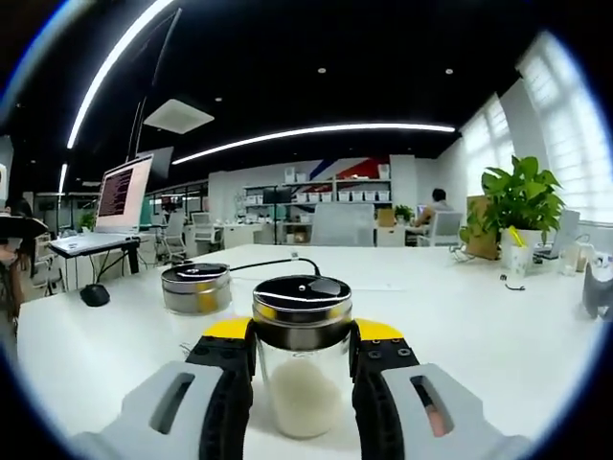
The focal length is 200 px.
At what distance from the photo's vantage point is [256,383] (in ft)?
0.496

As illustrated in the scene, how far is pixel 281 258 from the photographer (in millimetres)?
773

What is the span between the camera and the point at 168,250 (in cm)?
238.1

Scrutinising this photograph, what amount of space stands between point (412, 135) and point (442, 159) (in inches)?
37.45

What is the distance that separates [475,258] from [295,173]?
5.141m

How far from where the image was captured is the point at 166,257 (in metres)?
2.383

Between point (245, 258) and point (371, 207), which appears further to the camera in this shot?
point (371, 207)

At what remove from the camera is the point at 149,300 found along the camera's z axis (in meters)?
0.307

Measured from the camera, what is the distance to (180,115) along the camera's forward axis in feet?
7.594

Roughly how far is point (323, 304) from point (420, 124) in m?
4.065

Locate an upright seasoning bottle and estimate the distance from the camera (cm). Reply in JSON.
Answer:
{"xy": [302, 354], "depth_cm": 8.5}

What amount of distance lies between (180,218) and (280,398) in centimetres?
319.6

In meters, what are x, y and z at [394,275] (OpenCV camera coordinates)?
(0.243, 0.126, 0.500)

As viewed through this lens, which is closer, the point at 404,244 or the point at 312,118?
the point at 404,244

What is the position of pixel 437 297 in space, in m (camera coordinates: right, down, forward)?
(0.266, 0.137, 0.324)

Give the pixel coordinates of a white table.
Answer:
(498, 326)

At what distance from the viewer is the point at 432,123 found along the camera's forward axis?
3.060 meters

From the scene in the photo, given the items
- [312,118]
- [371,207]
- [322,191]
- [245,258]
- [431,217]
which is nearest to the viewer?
[245,258]

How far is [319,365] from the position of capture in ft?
0.288
